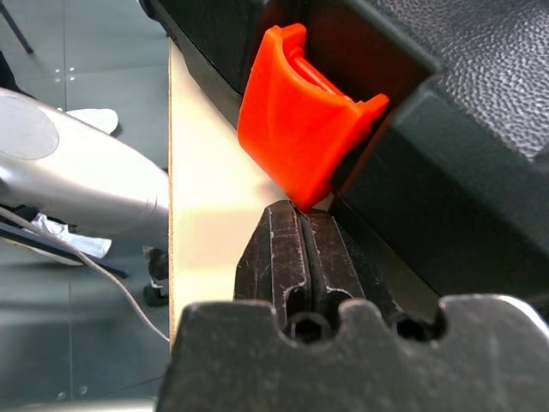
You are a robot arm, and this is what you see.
**Question:** the depth at the spot at pixel (262, 112) in centimetres?
**Answer:** about 8.2 cm

**Question:** quick q: the orange latch @ (304, 146) farther from cam than the spot at pixel (57, 200)? (yes/no)
**Answer:** no

**Question:** Estimate the camera's range to the spot at pixel (227, 132). In centimetres, please.
**Answer:** about 12.1 cm

**Question:** Would you say the spot at pixel (181, 339) or the spot at pixel (425, 277) is farther from the camera?
**Answer:** the spot at pixel (425, 277)

**Question:** Is the spot at pixel (368, 181) nearer to the point the photo was taken from than the spot at pixel (276, 366)? (yes/no)
**Answer:** no

